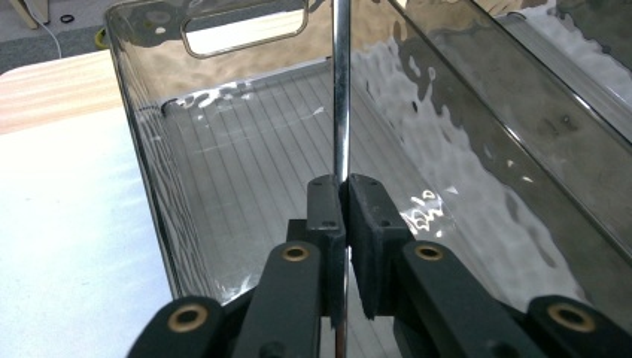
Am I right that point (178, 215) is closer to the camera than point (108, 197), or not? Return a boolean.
true
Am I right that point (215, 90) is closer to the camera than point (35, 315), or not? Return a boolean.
false
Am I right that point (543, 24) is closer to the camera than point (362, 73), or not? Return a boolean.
false
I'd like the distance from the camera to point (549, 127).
roughly 17.5 cm
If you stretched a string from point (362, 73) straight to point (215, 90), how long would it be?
roughly 11.3 cm
